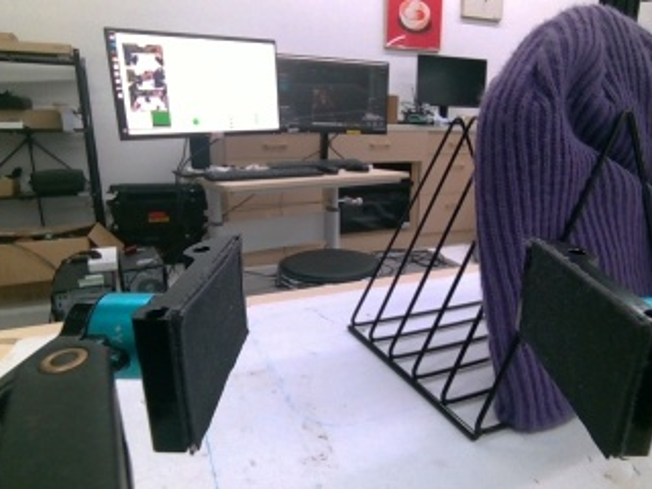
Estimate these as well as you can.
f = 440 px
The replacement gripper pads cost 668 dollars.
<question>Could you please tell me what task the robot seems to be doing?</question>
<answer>Handling a knitted item at a rack</answer>
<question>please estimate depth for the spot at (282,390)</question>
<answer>I'd say 12 inches.</answer>
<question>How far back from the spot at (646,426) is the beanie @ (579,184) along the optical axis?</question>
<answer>Around 7 inches deeper.</answer>
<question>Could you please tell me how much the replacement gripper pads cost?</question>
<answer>668 dollars</answer>
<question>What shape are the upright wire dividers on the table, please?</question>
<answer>Triangular</answer>
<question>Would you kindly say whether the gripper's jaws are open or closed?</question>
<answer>Open</answer>
